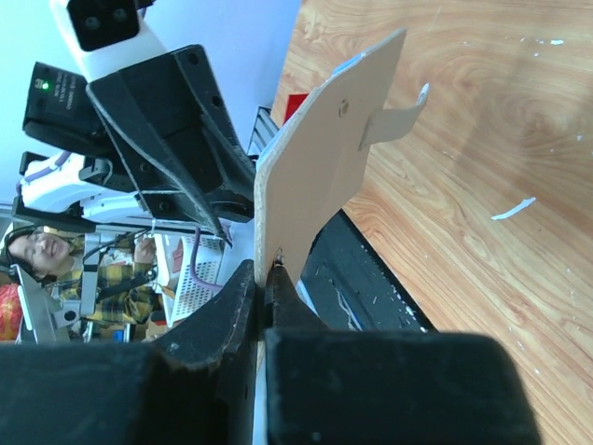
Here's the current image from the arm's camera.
- Please report the distance between the lens and pixel (405, 242).
A. 71 cm B. 37 cm
- B
- What distance separates pixel (160, 60) from the camera?
A. 56 cm B. 123 cm C. 26 cm
- C
- Which is at a greater distance from the camera, pixel (19, 62) or pixel (448, 162)?
A. pixel (448, 162) B. pixel (19, 62)
- B
- Taking depth into account, what's the distance between pixel (545, 207) and pixel (19, 62)?
A. 53 cm B. 36 cm C. 25 cm D. 78 cm
- D
- Find the distance between pixel (545, 207) and the camera.
A. 16 cm B. 25 cm
- B
